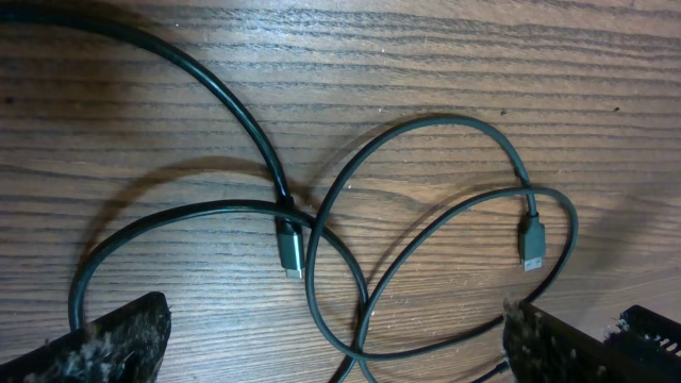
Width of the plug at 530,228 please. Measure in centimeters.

1.7 cm

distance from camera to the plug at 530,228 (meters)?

0.206 m

